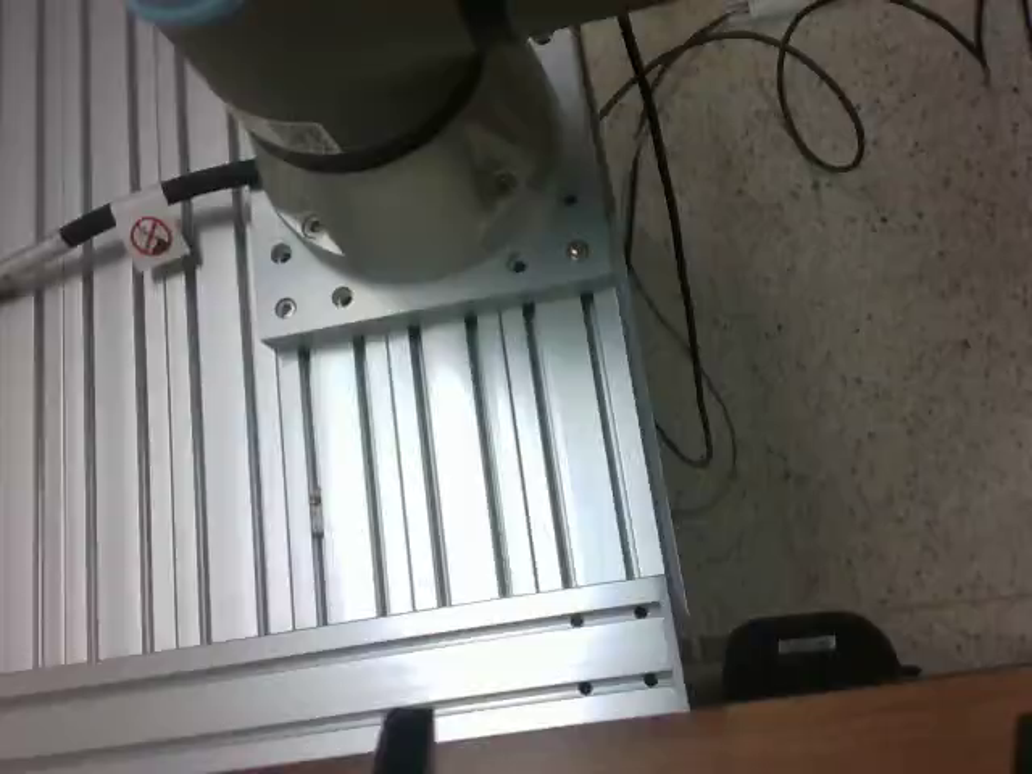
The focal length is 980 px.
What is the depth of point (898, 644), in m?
1.153
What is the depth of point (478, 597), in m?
0.461
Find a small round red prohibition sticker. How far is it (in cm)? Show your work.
Position in the image: (149, 234)
Edges: (131, 236), (171, 236)
Apparent size = 171 − 131 = 40 px
Actual size ≈ 2.0 cm
Depth = focal length × actual size / apparent size = 980 × 2.0 / 40 = 49.0 cm
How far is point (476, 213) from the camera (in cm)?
44.9
